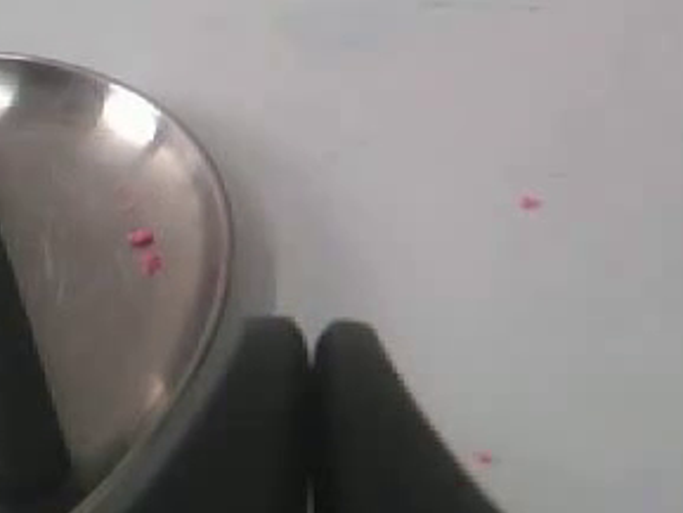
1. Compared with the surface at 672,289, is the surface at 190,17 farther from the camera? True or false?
True
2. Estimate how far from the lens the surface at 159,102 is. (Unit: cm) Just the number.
41.8
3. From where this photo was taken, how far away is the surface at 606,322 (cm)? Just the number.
33.8
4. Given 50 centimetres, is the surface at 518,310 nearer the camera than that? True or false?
True
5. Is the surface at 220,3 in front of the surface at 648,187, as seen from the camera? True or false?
False
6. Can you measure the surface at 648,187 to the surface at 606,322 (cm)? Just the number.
6.1
